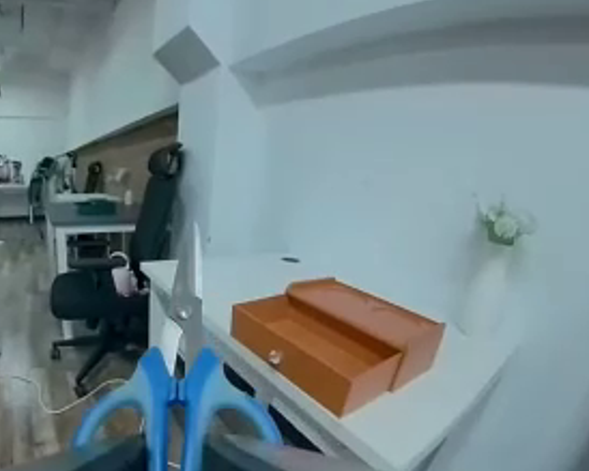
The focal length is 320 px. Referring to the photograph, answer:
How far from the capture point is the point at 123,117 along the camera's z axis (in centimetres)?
270.8

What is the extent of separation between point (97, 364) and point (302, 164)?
4.934 ft

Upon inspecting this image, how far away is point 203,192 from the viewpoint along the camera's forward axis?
147.5 cm

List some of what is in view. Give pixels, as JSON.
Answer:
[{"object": "scissors", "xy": [173, 429]}]

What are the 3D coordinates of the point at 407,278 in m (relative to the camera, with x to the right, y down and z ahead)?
(0.336, 0.121, 1.002)

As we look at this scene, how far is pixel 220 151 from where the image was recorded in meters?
1.405

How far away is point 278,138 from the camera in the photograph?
4.552 ft

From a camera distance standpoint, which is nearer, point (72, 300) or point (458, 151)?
point (458, 151)

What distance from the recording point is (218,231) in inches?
57.51

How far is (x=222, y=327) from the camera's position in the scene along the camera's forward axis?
1.891 ft

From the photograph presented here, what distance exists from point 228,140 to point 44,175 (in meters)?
4.748

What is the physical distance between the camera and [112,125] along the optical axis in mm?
2964

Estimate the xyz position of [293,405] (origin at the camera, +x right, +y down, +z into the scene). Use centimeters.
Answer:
(1.0, 24.2, 44.5)

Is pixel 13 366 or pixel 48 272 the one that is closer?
pixel 13 366

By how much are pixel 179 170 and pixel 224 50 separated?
65.1 cm

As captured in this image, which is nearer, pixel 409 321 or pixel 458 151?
pixel 409 321

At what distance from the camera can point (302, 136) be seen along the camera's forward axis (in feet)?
4.263

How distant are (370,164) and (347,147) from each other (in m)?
0.113
